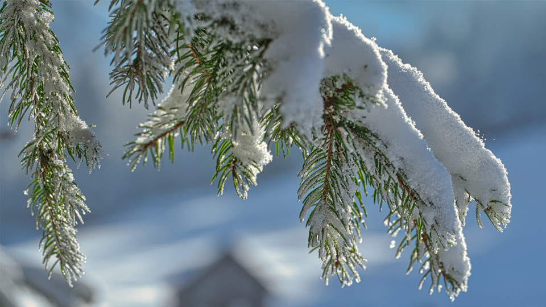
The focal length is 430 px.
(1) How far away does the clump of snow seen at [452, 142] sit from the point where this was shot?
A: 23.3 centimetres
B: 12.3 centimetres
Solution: A
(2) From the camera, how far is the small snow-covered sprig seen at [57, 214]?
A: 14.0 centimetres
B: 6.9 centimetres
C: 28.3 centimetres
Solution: C
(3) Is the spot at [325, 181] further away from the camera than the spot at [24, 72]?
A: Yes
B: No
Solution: B
